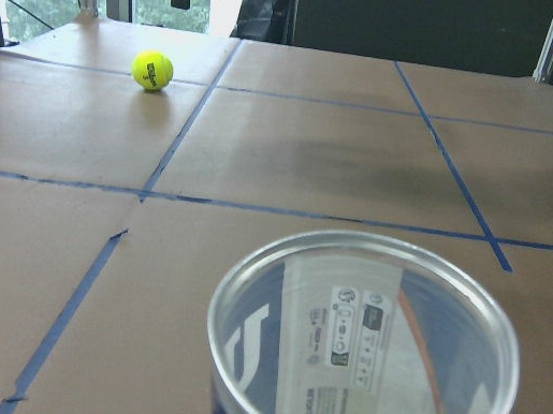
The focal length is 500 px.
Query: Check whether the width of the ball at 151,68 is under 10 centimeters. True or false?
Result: true
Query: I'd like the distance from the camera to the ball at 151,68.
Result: 82.6 centimeters
